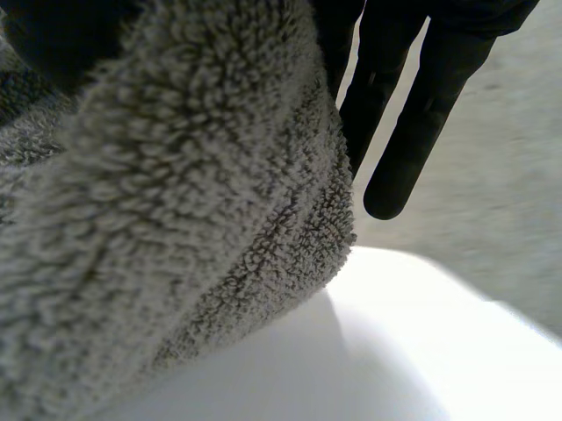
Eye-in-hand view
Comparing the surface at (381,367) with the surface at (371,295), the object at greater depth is the surface at (371,295).
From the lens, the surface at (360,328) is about 24.0 cm away.
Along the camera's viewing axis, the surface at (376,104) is 14.0 cm out.
